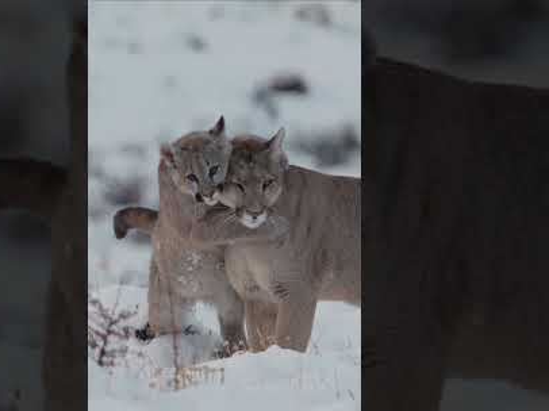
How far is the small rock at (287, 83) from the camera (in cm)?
3006.0
